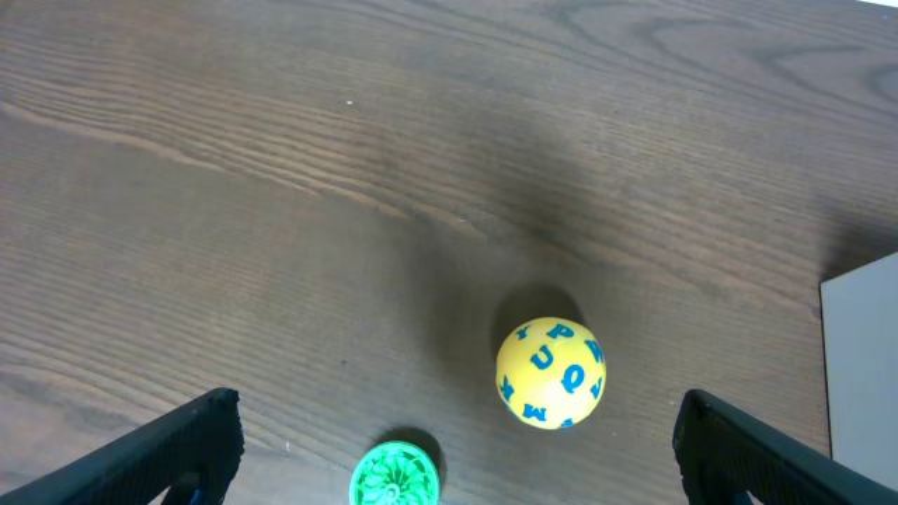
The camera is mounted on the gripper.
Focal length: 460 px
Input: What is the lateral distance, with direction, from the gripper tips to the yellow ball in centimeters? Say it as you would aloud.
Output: five centimetres to the right
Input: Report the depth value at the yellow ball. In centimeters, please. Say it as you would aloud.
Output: twenty-five centimetres
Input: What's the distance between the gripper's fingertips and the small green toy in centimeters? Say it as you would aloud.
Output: nineteen centimetres
